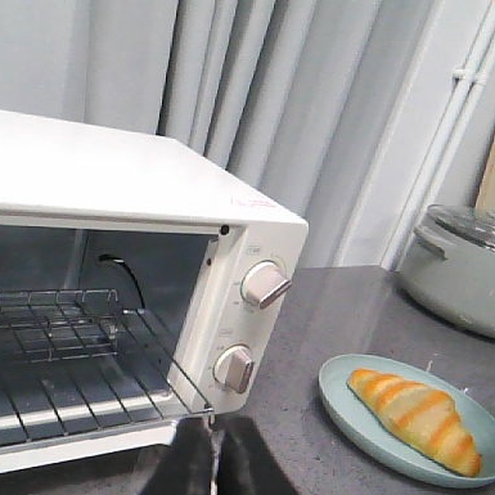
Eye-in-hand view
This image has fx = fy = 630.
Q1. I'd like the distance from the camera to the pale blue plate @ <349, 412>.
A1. 24.8 in

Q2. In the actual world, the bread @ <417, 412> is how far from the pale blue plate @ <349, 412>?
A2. 2.6 in

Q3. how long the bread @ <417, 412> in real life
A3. 5.5 in

